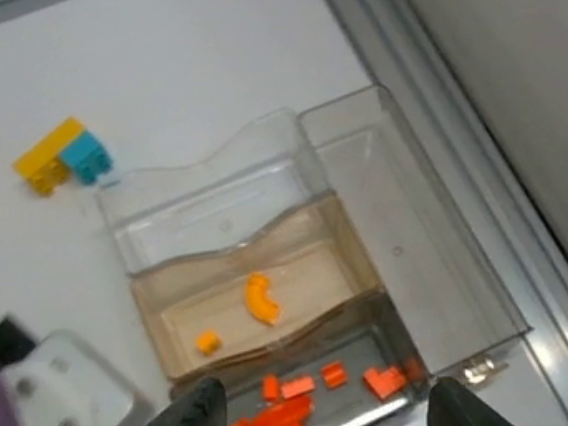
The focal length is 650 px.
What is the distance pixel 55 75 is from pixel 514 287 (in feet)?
1.447

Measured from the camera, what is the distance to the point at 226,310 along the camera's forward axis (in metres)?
0.507

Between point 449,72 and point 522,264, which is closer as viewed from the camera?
point 522,264

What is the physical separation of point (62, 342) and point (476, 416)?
14.2cm

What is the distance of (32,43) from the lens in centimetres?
63.1

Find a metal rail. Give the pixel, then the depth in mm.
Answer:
[492,219], 545 mm

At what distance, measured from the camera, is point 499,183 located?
1.870ft

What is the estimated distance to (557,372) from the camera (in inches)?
18.96

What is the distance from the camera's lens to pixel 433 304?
0.499m

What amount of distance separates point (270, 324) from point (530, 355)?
0.204 metres

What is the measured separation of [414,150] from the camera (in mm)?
554

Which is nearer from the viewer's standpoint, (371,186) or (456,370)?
(456,370)

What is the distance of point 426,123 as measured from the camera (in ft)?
1.935

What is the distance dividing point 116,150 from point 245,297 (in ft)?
0.581

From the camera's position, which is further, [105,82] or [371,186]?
[105,82]

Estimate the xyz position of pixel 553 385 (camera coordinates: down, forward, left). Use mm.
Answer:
(132, 476, -208)

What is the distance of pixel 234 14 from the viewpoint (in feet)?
2.082

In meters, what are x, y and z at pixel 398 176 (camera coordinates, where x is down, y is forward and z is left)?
(-0.030, 0.550, -0.097)
